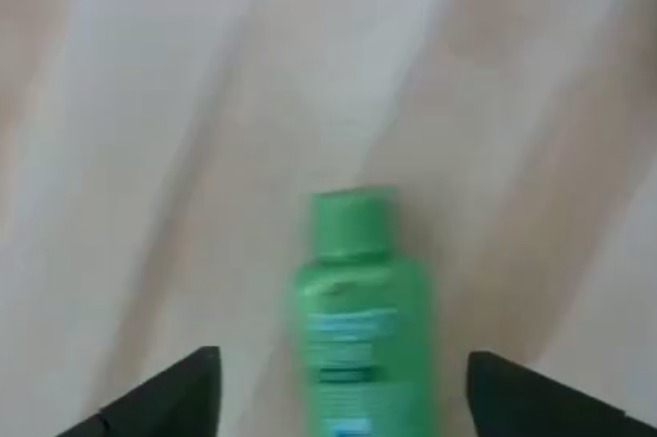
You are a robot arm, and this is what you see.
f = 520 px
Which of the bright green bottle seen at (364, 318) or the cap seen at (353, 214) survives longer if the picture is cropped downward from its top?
the bright green bottle
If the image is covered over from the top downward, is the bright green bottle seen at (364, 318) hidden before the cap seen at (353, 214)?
no
